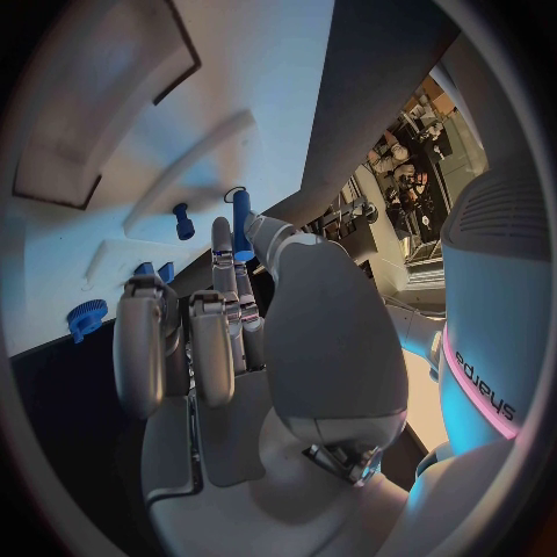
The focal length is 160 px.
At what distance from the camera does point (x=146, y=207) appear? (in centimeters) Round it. 8
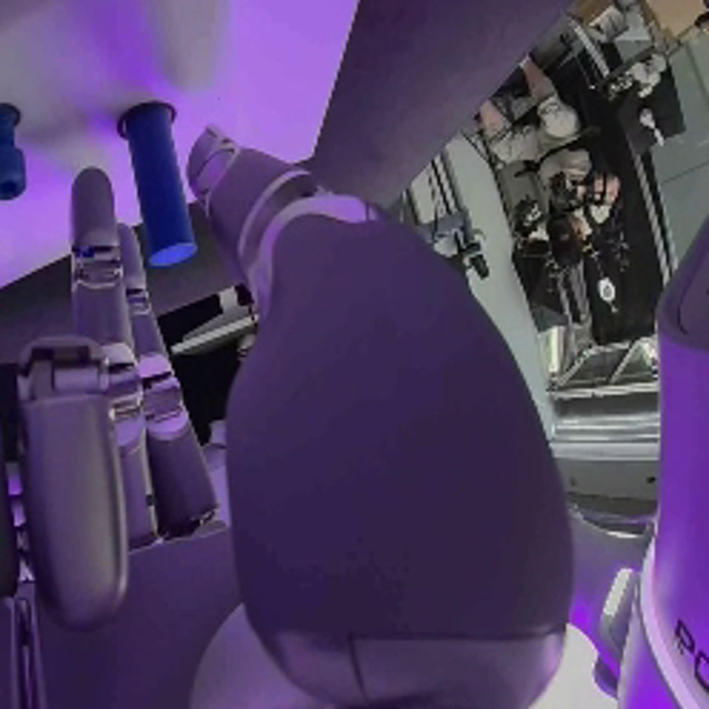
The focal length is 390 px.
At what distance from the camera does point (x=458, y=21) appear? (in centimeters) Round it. 16
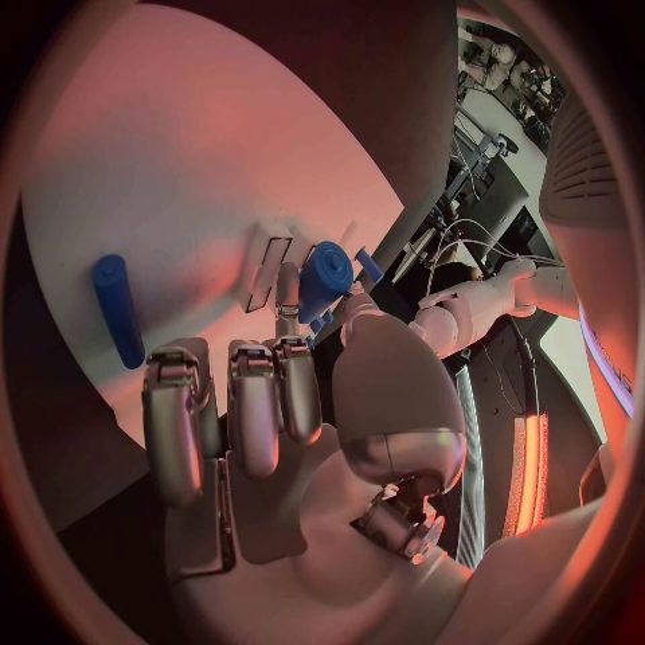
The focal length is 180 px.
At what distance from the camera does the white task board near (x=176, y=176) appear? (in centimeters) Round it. 5
